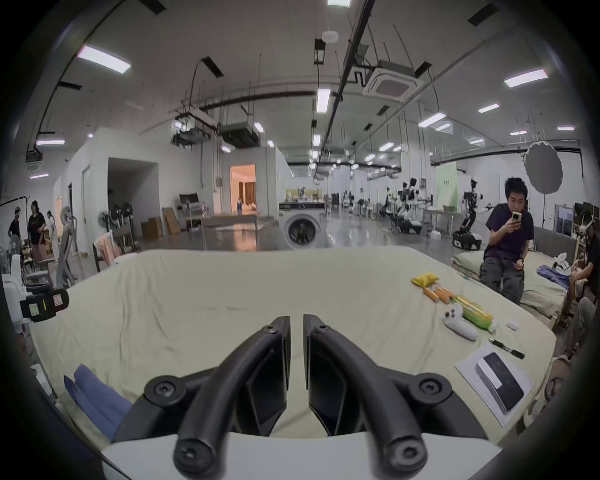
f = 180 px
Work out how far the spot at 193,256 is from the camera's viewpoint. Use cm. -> Somewhere near 96 cm.
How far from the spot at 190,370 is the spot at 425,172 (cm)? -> The distance is about 794 cm.
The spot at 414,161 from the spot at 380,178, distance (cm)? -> Approximately 197 cm.
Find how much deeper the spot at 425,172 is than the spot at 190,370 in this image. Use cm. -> Depth difference is 529 cm.
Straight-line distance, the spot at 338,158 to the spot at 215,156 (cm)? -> Close to 558 cm.
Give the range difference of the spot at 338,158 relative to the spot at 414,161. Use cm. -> Around 235 cm deeper.
